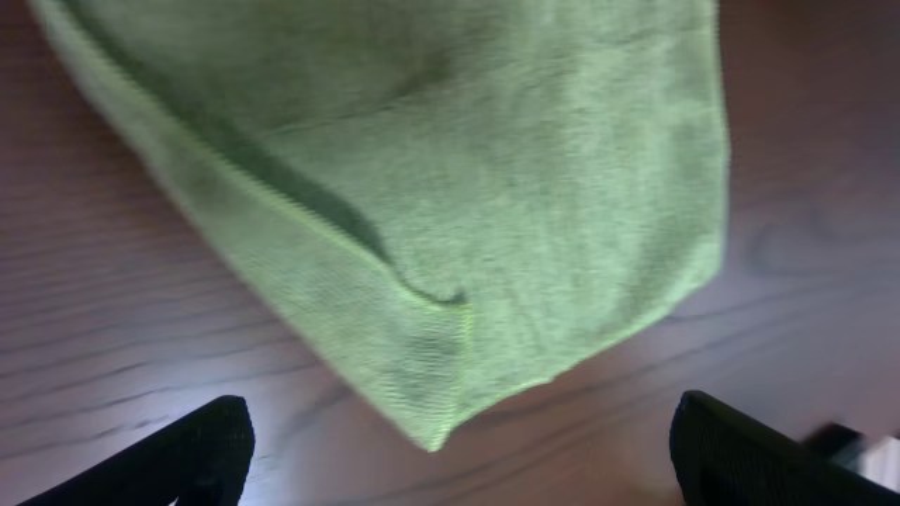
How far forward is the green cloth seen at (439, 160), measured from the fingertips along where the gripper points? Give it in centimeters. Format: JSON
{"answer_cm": 12.8}
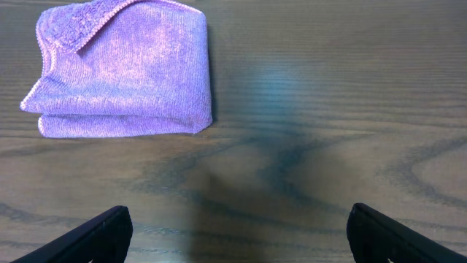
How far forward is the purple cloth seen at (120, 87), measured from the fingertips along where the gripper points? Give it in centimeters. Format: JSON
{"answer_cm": 12.2}
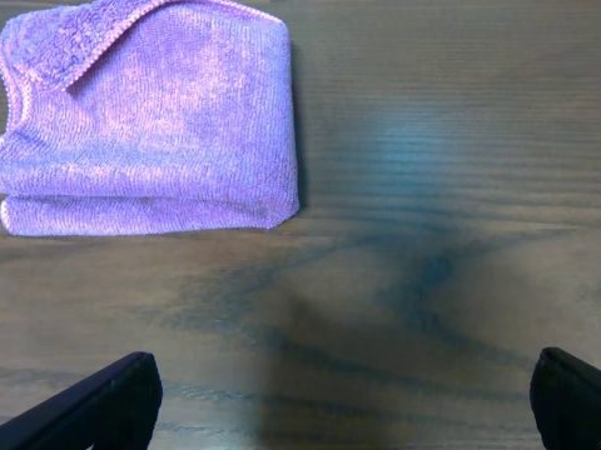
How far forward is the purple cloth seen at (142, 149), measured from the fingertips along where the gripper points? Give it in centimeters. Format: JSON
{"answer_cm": 12.2}
